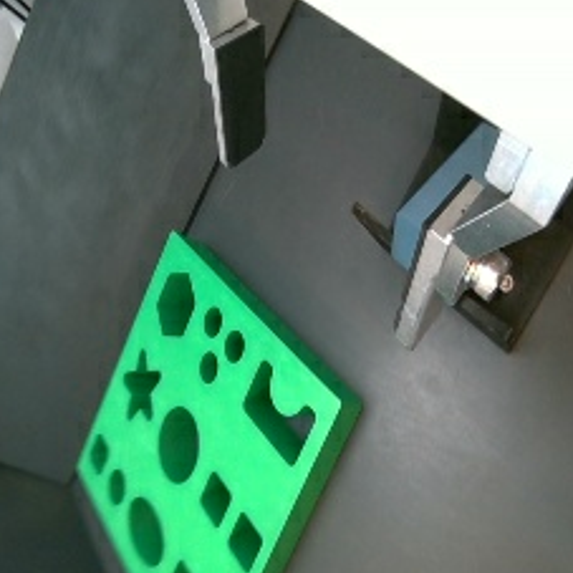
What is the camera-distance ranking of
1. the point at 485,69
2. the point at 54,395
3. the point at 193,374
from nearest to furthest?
the point at 485,69
the point at 193,374
the point at 54,395

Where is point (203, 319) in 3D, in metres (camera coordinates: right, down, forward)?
(-0.078, 0.023, 0.375)

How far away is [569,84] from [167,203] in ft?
1.432

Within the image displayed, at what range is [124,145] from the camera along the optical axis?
0.435m

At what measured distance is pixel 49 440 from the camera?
49.6 cm

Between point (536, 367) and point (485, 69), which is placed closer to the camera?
point (485, 69)

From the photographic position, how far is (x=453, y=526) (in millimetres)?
287

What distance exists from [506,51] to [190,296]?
40.1 cm

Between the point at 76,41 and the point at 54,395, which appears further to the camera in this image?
the point at 54,395

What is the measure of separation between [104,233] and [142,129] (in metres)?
0.098

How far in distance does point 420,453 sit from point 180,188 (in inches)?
12.85

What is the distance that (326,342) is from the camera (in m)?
0.362

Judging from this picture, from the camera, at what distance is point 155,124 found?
17.14 inches

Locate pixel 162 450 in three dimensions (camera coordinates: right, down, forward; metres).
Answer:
(-0.121, 0.121, 0.384)

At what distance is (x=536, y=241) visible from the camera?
282 millimetres

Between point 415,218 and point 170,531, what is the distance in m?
0.296

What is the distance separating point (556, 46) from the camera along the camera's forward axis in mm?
60

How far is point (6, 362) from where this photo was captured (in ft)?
1.525

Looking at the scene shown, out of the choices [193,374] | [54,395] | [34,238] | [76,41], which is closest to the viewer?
[193,374]

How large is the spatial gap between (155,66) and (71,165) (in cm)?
12.0

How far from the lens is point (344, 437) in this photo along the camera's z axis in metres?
0.331

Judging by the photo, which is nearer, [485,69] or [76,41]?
[485,69]

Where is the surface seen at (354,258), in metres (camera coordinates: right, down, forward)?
(0.062, -0.019, 0.360)
